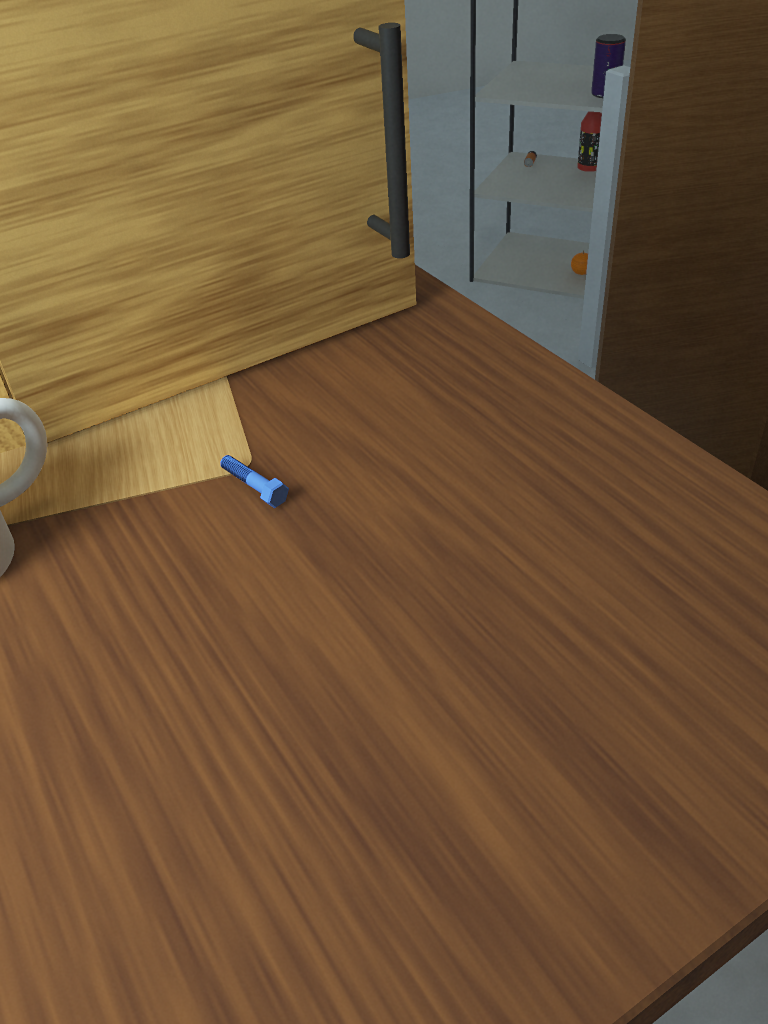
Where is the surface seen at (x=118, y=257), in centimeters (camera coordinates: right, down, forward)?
(-13.8, -13.2, 46.9)

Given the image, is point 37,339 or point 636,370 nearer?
point 37,339

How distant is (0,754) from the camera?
35.5 cm

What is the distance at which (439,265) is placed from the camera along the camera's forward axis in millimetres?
2555

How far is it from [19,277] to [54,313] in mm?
26

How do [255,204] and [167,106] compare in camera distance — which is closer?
[167,106]

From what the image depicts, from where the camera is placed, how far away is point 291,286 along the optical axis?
0.536 meters

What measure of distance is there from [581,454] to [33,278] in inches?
11.55

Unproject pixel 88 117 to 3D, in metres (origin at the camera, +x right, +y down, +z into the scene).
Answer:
(-0.139, -0.186, 0.424)

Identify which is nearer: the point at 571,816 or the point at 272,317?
the point at 571,816

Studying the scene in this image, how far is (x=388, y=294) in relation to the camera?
0.579 metres

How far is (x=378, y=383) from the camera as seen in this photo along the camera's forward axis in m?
0.536

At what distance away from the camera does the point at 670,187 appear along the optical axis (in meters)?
1.155

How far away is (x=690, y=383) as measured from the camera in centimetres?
136.9

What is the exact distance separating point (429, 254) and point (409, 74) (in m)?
1.406

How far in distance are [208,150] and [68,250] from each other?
8.8 centimetres

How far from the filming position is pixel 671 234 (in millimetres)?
1199
